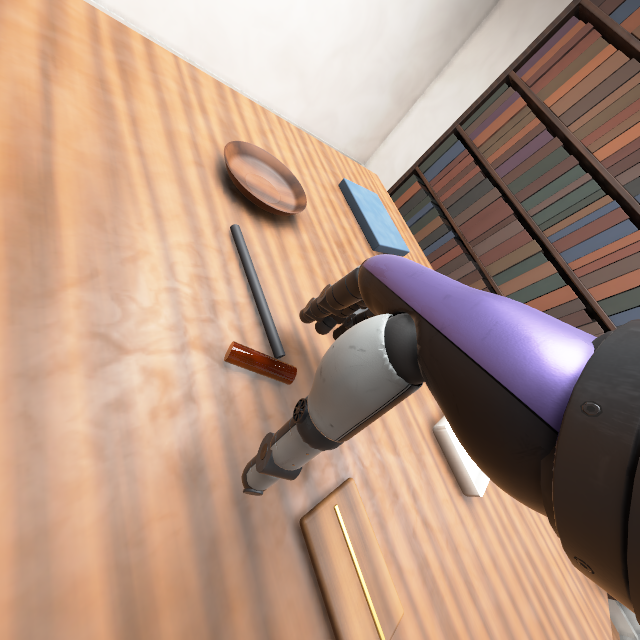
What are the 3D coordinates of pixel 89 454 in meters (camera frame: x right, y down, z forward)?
(-0.187, 0.109, 0.199)

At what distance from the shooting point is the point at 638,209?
4.823ft

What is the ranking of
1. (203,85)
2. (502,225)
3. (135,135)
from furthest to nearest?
(502,225)
(203,85)
(135,135)

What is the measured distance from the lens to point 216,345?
30.4 centimetres

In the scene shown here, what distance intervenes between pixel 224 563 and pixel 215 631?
4.0 centimetres

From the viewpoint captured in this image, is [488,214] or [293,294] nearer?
[293,294]

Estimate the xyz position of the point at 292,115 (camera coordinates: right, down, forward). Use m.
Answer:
(-0.273, -2.033, 2.432)

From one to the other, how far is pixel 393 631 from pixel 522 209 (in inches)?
96.12

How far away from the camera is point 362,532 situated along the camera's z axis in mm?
295

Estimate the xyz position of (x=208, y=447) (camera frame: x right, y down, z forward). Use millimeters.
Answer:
(-114, 130, 250)

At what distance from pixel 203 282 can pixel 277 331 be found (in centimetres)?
12.2

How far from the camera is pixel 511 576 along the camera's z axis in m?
0.437

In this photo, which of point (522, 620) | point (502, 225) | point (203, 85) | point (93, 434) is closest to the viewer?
point (93, 434)

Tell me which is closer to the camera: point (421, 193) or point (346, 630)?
point (346, 630)

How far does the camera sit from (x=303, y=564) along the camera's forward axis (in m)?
0.254

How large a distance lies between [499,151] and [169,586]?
2.763m

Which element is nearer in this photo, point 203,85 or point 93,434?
point 93,434

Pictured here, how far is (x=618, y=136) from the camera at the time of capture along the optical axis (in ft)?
4.912

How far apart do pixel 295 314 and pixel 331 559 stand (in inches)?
12.12

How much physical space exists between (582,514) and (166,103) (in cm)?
69.5

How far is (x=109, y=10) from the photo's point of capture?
1495 mm

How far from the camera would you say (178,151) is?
1.370ft

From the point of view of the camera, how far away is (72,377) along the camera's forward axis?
213mm
